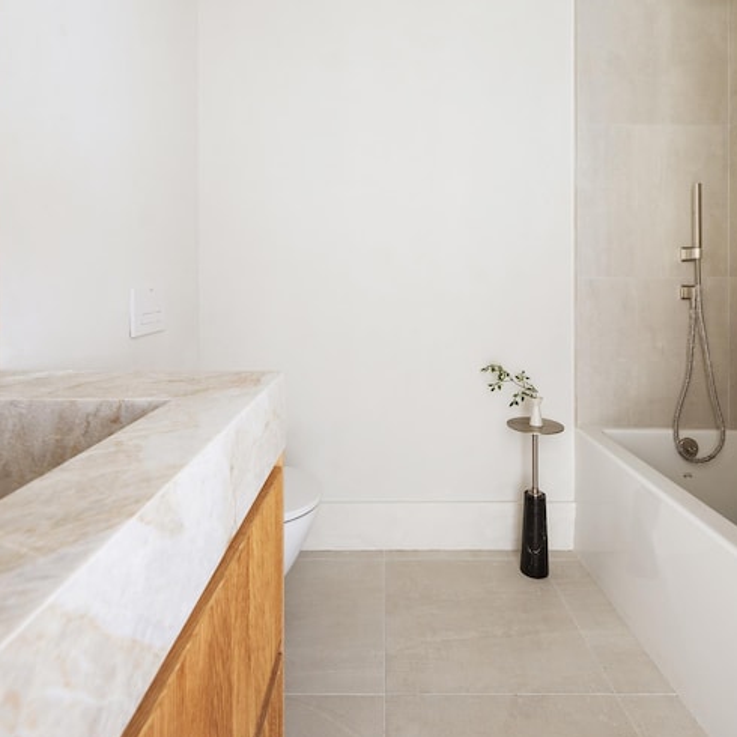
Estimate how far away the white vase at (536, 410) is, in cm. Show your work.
Edges: (535, 396), (536, 428)
Physical size ≈ 11.5 cm
Size in the image = √((536 - 535)² + (428 - 396)²) = 32 px
Focal length ≈ 540 px
Depth = focal length · physical size / size in the image = 540 · 11.5 / 32 = 194.1 cm
